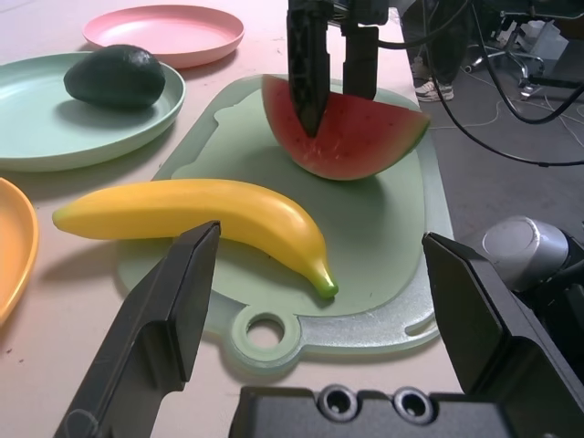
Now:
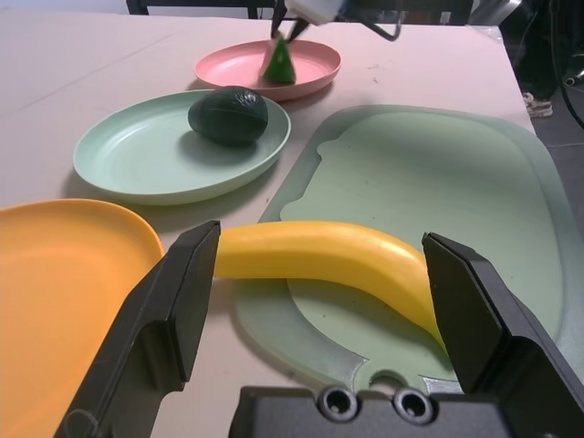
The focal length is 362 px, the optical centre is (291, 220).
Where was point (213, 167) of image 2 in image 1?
[100, 129]
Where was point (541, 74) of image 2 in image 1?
[442, 60]
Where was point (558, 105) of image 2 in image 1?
[457, 89]
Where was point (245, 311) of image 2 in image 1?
[127, 269]
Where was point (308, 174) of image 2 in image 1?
[203, 139]
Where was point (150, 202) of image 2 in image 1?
[22, 168]
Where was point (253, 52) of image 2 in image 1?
[150, 17]
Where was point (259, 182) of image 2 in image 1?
[152, 148]
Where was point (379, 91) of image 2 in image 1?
[280, 62]
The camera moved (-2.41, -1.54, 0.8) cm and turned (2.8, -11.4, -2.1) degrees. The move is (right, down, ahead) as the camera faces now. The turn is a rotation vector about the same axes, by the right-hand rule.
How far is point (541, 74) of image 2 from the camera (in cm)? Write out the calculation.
In image 1: (442, 60)
Lens distortion: small
With the camera's turn undone = (442, 60) rotated by (-2.8, 11.4, 2.1) degrees = (537, 71)
Disparity in x = 537 - 541 = -4 px, too small to triangulate
Depth by eye ≈ 193.4 cm
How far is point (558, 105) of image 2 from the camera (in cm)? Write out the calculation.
In image 1: (457, 89)
Lens distortion: small
With the camera's turn undone = (457, 89) rotated by (-2.8, 11.4, 2.1) degrees = (556, 102)
Disparity in y = 102 - 105 = -3 px, too small to triangulate
Depth by eye ≈ 213.2 cm
